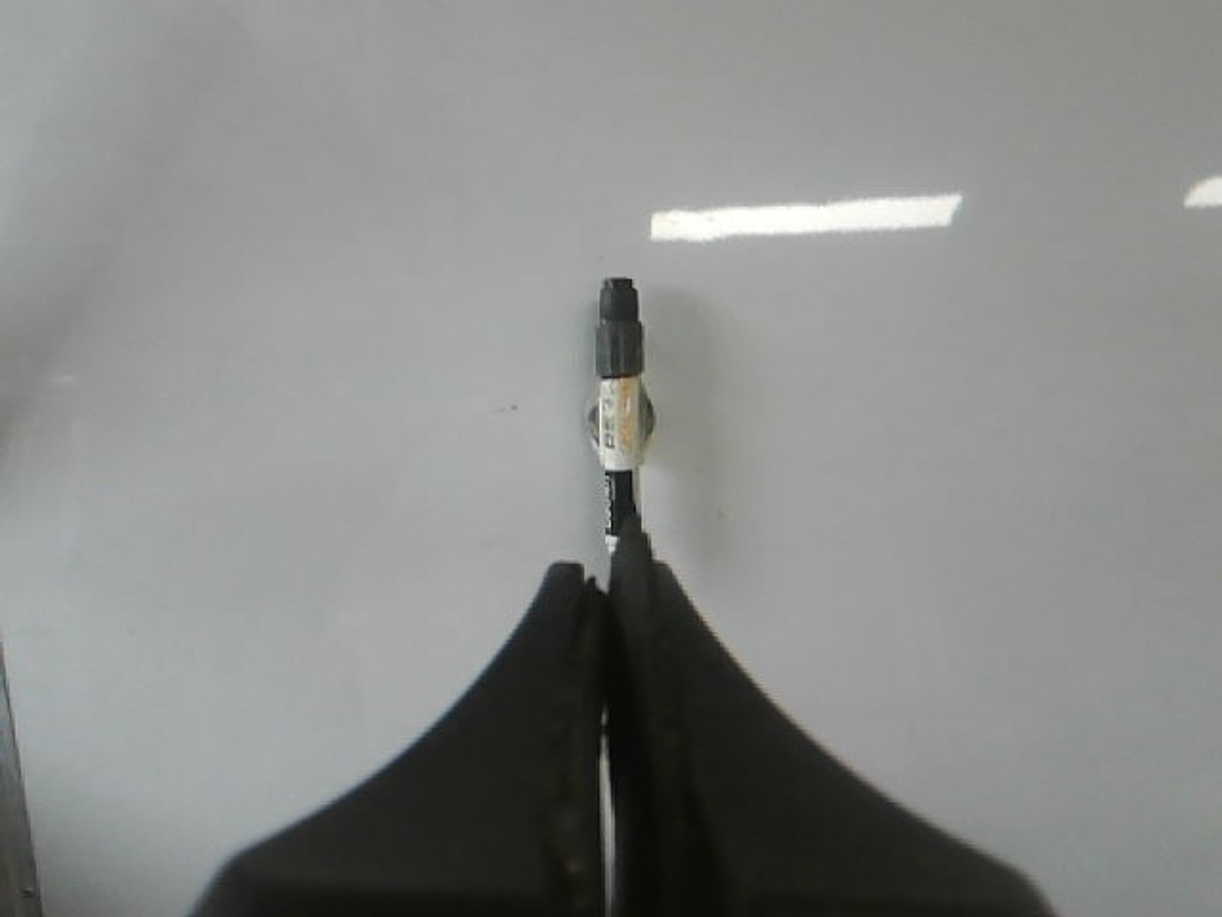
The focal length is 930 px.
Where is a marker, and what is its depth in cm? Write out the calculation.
Location: (621, 419)
Edge pixels: (592, 414), (652, 414)
Size in the image = 652 - 592 = 60 px
Real size ≈ 2.6 cm
Distance from the camera = focal length * real size / size in the image = 930 * 2.6 / 60 = 40.3 cm
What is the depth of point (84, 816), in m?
0.433
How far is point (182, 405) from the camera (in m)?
0.406
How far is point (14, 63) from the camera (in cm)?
38.6
